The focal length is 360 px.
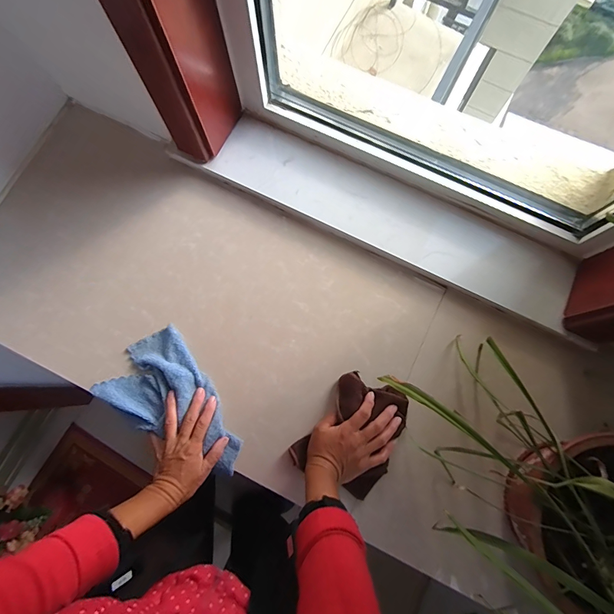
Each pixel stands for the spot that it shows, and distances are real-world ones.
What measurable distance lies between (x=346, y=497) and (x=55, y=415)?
118.1 cm

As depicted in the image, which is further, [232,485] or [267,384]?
[232,485]

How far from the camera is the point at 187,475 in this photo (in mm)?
531

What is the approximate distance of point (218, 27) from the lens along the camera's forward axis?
51.4 centimetres

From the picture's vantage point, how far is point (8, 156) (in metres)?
0.649

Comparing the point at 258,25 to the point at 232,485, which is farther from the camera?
the point at 232,485

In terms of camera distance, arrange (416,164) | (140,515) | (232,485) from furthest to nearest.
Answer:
(232,485)
(416,164)
(140,515)

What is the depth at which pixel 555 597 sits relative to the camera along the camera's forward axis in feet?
1.390

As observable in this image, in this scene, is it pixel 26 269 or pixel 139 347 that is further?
pixel 26 269

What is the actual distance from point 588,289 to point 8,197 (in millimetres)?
1034

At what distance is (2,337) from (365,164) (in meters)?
0.721

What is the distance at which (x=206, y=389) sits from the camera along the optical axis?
593 mm

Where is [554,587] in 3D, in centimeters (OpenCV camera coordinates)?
(28.3, 32.0, 41.0)

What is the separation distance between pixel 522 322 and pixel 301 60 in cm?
66.9

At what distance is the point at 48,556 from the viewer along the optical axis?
376 millimetres

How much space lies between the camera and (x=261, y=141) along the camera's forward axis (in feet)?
2.212

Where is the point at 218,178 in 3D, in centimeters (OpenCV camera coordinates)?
(-16.7, -24.3, 68.0)

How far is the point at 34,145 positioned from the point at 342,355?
709mm

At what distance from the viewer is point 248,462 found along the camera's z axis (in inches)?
22.62

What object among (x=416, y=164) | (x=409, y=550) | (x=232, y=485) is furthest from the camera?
(x=232, y=485)

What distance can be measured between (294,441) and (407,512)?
0.678 ft

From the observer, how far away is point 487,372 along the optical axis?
607mm

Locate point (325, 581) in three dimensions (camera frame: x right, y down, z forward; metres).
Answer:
(0.018, 0.259, 0.339)
